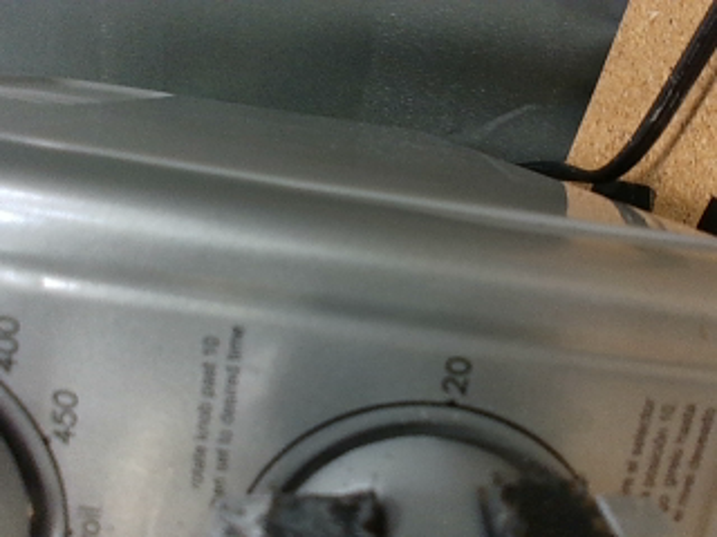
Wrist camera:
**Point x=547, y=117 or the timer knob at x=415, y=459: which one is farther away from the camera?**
Point x=547, y=117.

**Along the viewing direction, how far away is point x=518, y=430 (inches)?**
3 inches.

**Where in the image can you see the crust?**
I'd need a view that shows the crust, and this one doesn't.

